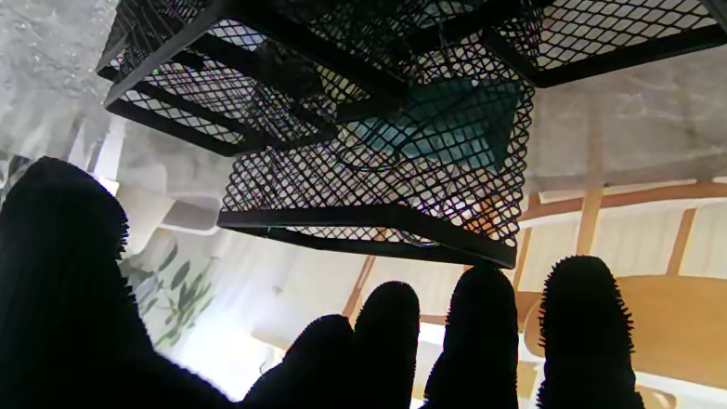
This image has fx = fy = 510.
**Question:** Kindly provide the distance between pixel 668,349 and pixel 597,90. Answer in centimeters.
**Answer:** Around 15 centimeters, point to point.

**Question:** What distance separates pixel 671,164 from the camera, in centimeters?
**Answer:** Close to 30 centimeters.

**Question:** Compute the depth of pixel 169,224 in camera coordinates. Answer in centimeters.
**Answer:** About 93 centimeters.

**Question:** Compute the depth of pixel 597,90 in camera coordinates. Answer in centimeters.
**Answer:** I'd estimate 24 centimeters.

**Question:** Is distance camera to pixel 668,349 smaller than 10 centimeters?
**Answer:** No.

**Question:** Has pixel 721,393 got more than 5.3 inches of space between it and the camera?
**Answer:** Yes.

